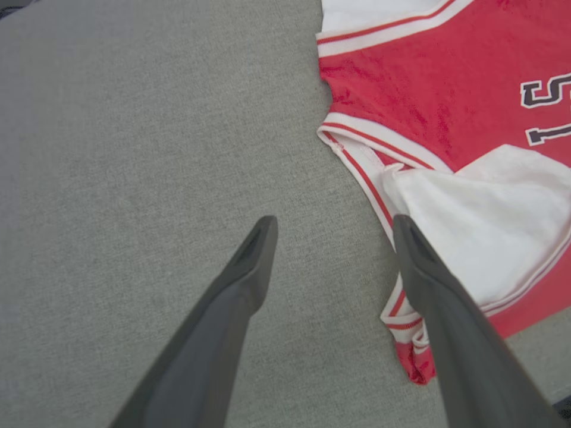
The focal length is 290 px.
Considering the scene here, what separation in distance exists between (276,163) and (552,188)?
0.607ft

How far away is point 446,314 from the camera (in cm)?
6.6

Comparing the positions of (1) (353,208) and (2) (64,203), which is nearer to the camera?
(1) (353,208)

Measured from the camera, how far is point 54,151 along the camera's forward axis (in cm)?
24.2

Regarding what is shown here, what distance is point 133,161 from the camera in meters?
0.227

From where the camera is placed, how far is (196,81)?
0.777ft

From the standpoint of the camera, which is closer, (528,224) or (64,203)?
(528,224)

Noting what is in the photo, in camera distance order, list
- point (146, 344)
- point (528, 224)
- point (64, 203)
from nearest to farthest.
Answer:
point (528, 224)
point (146, 344)
point (64, 203)

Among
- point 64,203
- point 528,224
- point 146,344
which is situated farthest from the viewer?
point 64,203

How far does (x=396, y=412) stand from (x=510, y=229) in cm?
13.6

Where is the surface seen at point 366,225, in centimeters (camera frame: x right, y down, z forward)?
(5.5, 0.8, 19.3)

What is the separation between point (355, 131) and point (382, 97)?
0.036 m

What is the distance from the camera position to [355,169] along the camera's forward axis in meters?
0.200

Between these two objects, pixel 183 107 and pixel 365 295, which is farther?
pixel 183 107

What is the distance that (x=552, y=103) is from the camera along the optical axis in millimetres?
191

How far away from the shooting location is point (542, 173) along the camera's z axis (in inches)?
6.45

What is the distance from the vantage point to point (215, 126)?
0.224 m

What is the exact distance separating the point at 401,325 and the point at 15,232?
28.0 cm

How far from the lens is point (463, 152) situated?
0.624 ft

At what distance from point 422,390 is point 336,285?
0.085 meters

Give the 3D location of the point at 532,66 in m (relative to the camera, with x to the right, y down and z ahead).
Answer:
(0.197, -0.119, 0.199)

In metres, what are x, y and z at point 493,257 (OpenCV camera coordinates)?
(0.125, 0.027, 0.159)

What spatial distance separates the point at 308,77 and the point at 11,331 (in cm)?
27.7
